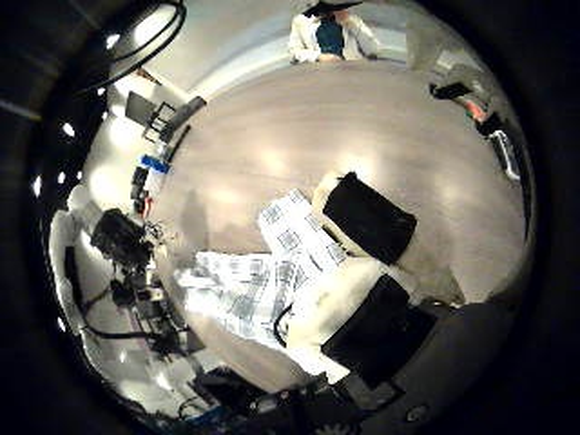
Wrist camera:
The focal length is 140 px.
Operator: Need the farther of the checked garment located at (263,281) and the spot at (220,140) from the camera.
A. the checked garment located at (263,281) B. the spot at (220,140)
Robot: B.
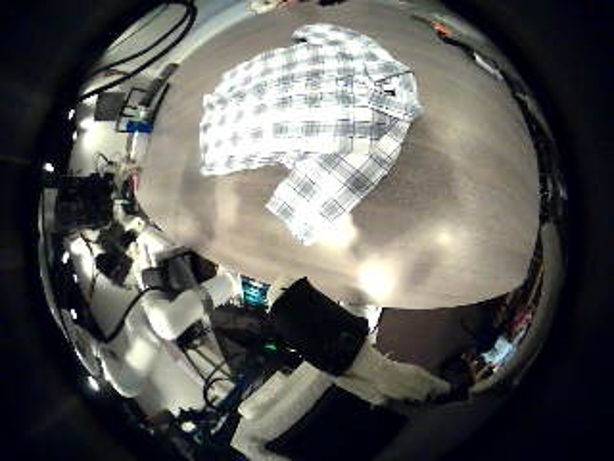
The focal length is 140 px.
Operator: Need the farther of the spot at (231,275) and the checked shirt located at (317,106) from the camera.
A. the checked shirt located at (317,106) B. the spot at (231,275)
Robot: B.
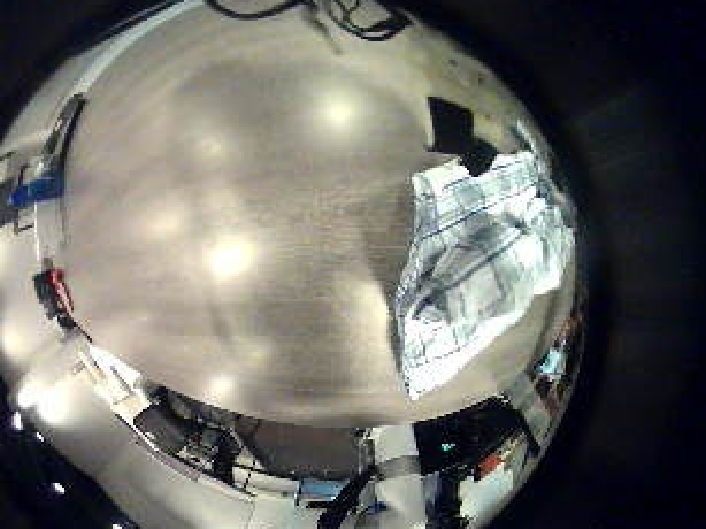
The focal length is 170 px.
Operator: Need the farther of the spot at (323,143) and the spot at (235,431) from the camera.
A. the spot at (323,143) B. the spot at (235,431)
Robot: B.
